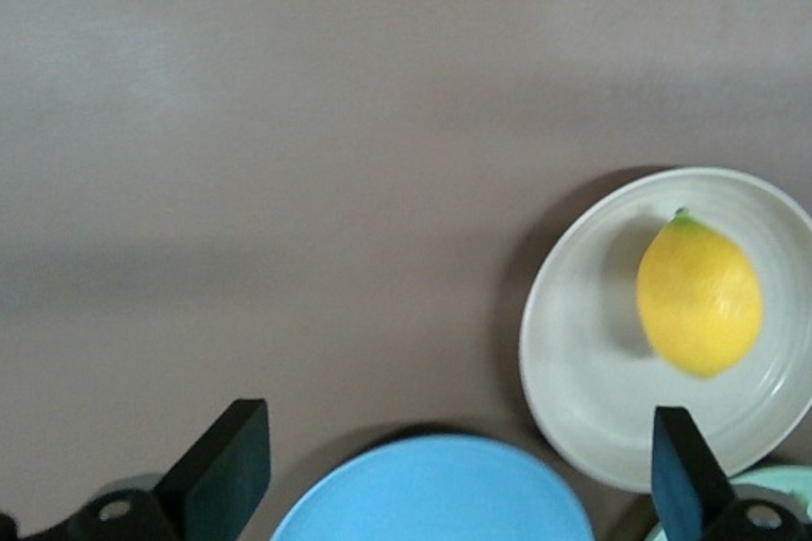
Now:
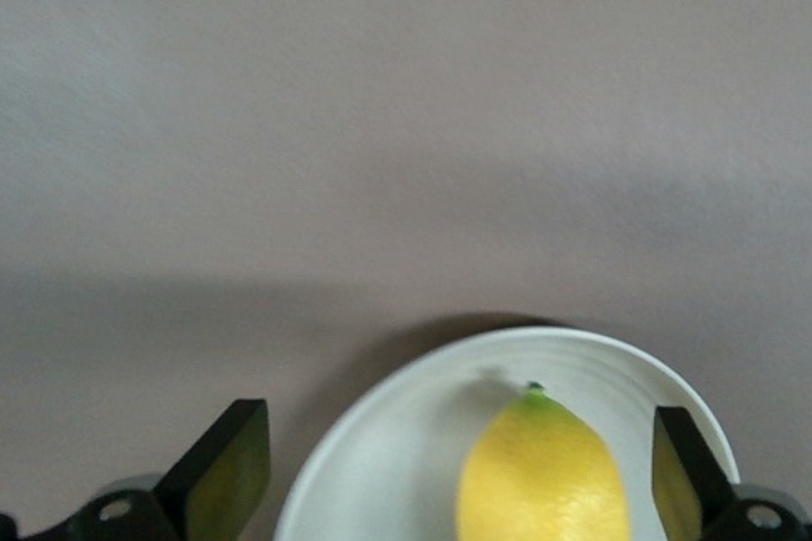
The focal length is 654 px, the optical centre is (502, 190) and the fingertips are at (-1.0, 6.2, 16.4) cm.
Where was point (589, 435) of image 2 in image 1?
[725, 239]
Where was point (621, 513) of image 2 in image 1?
[754, 284]
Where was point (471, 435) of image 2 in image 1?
[639, 253]
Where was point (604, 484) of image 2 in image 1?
[740, 267]
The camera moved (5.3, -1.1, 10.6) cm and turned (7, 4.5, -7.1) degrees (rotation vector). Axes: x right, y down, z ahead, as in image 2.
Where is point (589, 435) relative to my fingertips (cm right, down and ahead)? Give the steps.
In image 1: (725, 239)
Lens distortion: small
Without the rotation = (725, 239) rotated by (-7, -4.5, 7.1) degrees = (660, 342)
Shift in y = 342 - 435 = -93 px
Pixels from centre = 342 - 190 = 152 px
Depth = (focal length * move down - pixels from centre * move ahead) / shift = (654 * (-1.1) - 152 * 10.6) / (-93) = (-719.4 - 1611.2) / (-93) = -2330.6 / (-93) = 25.1 cm
Right of the camera = (x - centre x) * depth / focal length = (589 - 502) * 25.1 / 654 = 3.3 cm
Down from the camera = (y - centre y) * depth / focal length = (435 - 190) * 25.1 / 654 = 9.4 cm
From the fingertips = (right, down, depth) - fingertips = (3.3, 9.4, 25.1) - (-1.0, 6.2, 16.4) = (4.3, 3.2, 8.7) cm
Between the fingers? no
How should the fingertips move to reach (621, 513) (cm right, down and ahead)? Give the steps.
In image 1: (754, 284)
Lens distortion: small
Without the rotation = (754, 284) rotated by (-7, -4.5, 7.1) degrees = (684, 391)
Shift in y = 391 - 513 = -122 px
Pixels from centre = 391 - 190 = 201 px
Depth = (focal length * move down - pixels from centre * move ahead) / shift = (654 * (-1.1) - 201 * 10.6) / (-122) = (-719.4 - 2130.6) / (-122) = -2850 / (-122) = 23.4 cm
Right of the camera = (x - centre x) * depth / focal length = (621 - 502) * 23.4 / 654 = 4.3 cm
Down from the camera = (y - centre y) * depth / focal length = (513 - 190) * 23.4 / 654 = 11.6 cm
From the fingertips = (right, down, depth) - fingertips = (4.3, 11.6, 23.4) - (-1.0, 6.2, 16.4) = (5.3, 5.4, 7.0) cm
Between the fingers? no
